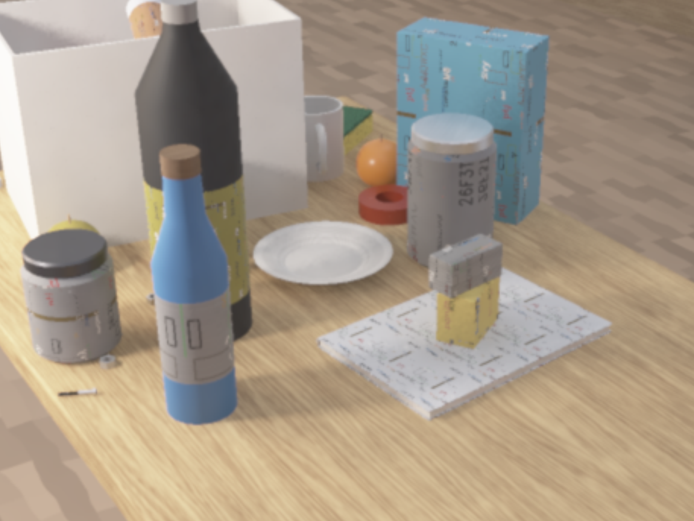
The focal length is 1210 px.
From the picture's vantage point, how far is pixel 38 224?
126.1 centimetres

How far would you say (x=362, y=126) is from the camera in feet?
5.10

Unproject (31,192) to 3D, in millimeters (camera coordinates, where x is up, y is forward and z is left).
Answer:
(70, 1249, 322)

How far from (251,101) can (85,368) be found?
36.6 centimetres

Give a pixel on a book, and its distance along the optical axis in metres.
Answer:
[456, 371], 1.053 metres

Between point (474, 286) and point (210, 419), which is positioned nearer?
point (210, 419)

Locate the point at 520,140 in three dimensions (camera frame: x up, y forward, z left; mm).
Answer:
(129, 1288, -185)

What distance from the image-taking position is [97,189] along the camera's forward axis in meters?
1.27

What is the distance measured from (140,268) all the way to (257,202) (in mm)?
165

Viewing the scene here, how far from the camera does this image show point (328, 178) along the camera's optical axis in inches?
57.22

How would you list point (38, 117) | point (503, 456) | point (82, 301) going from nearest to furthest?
point (503, 456) → point (82, 301) → point (38, 117)

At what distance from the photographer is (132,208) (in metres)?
1.30

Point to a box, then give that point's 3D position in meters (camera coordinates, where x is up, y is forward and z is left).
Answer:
[483, 88], at (0.183, 1.285, -0.146)

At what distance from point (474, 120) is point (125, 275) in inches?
15.34

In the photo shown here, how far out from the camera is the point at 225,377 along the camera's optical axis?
3.274 ft

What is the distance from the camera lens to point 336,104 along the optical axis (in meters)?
1.46

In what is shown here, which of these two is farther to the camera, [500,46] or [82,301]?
[500,46]

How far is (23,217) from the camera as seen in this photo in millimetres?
1354

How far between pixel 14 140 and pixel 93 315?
0.992 feet
